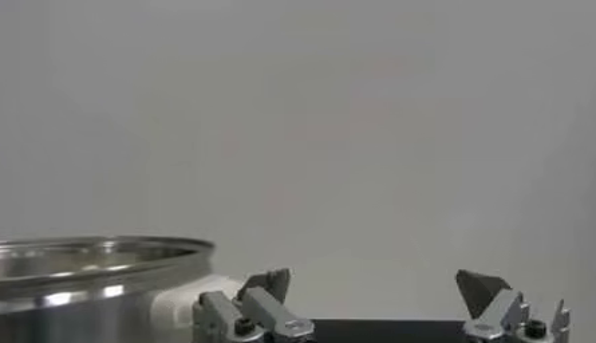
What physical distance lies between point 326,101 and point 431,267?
0.914 ft

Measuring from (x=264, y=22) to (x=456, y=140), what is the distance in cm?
30.5

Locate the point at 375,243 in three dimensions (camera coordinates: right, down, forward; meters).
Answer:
(0.110, 0.101, 0.617)

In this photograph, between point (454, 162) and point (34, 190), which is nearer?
point (454, 162)

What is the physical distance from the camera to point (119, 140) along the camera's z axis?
2.106ft

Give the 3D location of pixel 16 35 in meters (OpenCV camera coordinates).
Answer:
(-0.374, -0.182, 0.648)

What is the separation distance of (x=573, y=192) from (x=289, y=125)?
16.39 inches

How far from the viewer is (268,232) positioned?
24.82 inches

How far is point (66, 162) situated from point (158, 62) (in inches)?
7.47

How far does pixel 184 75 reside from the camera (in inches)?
24.58

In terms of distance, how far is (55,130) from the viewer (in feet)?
2.139

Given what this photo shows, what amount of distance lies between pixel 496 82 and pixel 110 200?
22.03 inches

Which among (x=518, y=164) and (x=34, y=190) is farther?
(x=34, y=190)

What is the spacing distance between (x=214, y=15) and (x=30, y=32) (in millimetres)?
250

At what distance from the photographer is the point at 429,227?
60.9 centimetres

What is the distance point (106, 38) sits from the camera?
63.3 centimetres

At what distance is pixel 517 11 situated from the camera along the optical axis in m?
0.574

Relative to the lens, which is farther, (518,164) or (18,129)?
(18,129)

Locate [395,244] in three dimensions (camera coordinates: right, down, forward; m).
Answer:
(0.139, 0.103, 0.615)

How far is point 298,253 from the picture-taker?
62.8 centimetres

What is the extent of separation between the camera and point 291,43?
615mm
